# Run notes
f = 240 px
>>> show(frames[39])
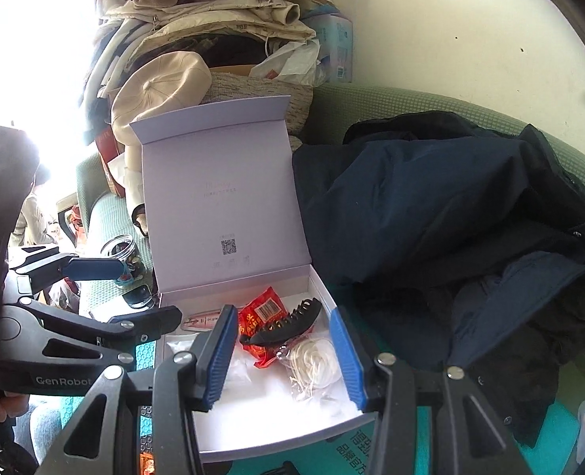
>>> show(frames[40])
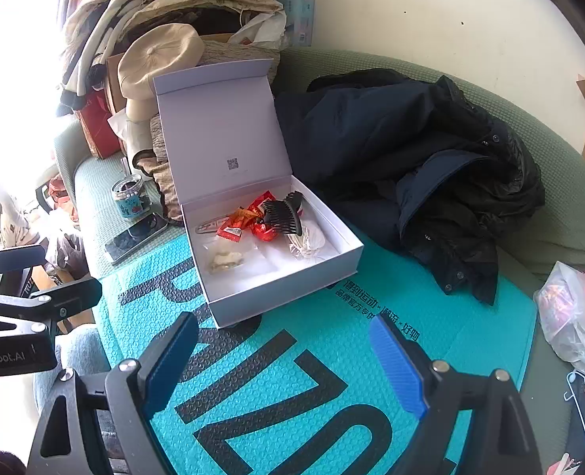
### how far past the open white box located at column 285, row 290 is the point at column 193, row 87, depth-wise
Approximately 6.9 cm.

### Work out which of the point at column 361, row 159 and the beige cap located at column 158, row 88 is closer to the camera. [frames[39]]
The point at column 361, row 159.

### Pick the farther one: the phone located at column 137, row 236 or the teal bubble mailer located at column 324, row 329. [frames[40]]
The phone.

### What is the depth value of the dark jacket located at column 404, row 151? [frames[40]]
Approximately 34.7 cm.

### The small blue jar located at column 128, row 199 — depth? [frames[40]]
Approximately 42.4 cm.

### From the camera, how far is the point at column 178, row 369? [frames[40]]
Approximately 8.0 cm.

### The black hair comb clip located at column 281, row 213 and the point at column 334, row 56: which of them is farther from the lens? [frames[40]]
The point at column 334, row 56.

